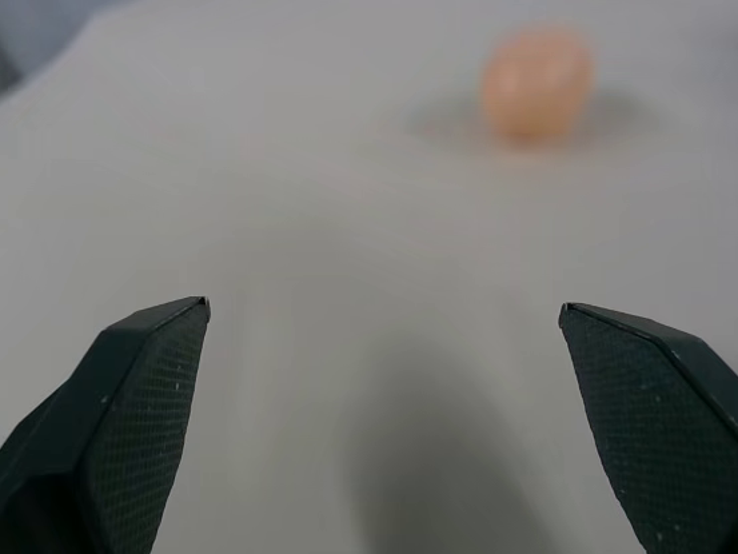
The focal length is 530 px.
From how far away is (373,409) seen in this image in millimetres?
130

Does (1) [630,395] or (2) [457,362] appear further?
(2) [457,362]

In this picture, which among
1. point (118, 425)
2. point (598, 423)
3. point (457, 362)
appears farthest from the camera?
point (457, 362)

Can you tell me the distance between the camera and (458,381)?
0.13 m

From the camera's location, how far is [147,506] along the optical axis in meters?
0.07

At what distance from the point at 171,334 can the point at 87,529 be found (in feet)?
0.10

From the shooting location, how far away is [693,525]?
0.07 meters

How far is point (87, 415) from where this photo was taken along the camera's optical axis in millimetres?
60

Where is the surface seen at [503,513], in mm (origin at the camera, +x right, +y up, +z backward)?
(27, -48, -107)

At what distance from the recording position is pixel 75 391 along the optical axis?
6.3 cm

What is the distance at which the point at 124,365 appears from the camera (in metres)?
0.07

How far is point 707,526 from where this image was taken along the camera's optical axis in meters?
0.06

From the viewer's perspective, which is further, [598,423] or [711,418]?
[598,423]

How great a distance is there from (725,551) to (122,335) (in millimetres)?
80

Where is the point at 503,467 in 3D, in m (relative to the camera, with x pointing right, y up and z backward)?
(0.029, -0.041, -0.114)

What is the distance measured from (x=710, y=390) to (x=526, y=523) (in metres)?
0.05

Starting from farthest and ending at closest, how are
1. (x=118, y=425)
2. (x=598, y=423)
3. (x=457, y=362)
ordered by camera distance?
1. (x=457, y=362)
2. (x=598, y=423)
3. (x=118, y=425)

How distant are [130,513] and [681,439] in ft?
0.23

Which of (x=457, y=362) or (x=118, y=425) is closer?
(x=118, y=425)

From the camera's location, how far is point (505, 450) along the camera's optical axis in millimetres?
116

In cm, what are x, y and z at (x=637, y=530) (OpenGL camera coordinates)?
(3.9, -3.7, -7.6)

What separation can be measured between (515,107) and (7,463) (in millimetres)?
195
